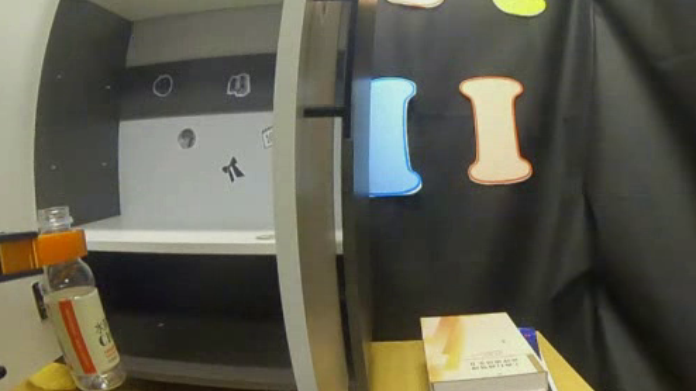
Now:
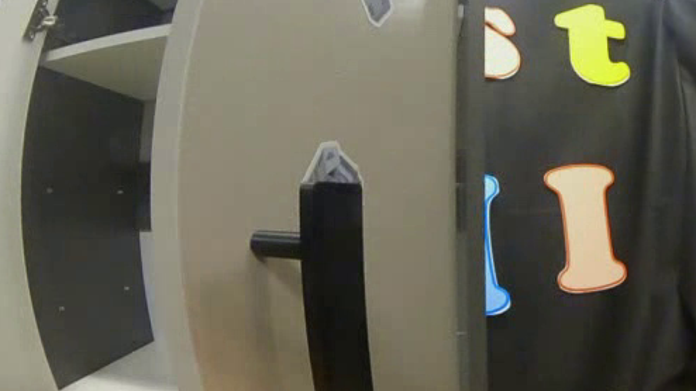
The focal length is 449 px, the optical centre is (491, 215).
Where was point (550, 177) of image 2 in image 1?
[464, 86]
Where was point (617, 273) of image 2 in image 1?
[524, 170]
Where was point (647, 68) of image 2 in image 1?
[564, 3]
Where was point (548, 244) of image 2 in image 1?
[460, 141]
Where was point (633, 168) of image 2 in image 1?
[545, 84]
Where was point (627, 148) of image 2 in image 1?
[540, 67]
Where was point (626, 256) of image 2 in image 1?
[533, 157]
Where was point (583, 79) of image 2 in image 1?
[502, 10]
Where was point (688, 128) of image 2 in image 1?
[596, 53]
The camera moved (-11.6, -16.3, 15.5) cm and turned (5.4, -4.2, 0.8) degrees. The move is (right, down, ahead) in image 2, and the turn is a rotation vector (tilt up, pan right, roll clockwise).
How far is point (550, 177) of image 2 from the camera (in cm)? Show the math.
In image 1: (464, 86)
Lens distortion: too large to triangulate
Depth ~ 93.3 cm
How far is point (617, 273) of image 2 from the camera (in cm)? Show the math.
In image 1: (524, 170)
Lens distortion: too large to triangulate
Depth ~ 96.1 cm
